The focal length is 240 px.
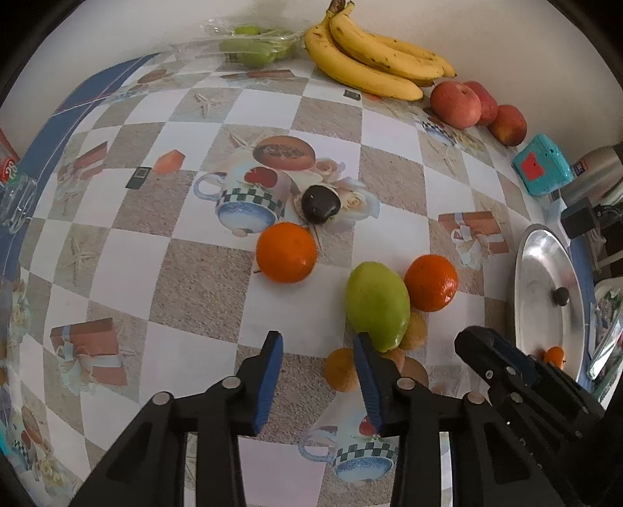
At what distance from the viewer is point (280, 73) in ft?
0.717

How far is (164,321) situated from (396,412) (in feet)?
0.472

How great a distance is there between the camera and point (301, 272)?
13.6cm

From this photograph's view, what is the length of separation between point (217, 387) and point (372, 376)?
5.6cm

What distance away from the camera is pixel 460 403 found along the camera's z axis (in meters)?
0.066

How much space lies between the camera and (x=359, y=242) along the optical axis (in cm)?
17.1

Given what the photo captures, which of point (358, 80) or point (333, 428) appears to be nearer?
point (333, 428)

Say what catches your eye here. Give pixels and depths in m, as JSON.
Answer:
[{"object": "orange", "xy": [286, 252], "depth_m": 0.130}, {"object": "mango", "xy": [378, 306], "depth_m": 0.125}]

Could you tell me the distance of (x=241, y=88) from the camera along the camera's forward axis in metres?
0.197

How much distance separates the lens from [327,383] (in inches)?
5.54

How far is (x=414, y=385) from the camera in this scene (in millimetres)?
73

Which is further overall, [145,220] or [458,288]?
[458,288]

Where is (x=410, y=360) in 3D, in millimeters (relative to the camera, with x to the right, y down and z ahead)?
(68, 61, 153)

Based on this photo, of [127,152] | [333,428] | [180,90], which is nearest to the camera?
[333,428]

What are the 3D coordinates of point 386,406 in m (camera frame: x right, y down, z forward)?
(0.023, 0.043, 0.068)

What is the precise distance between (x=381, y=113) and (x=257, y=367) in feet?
0.882

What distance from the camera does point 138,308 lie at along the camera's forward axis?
0.132 meters

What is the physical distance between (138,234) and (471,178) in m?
0.332
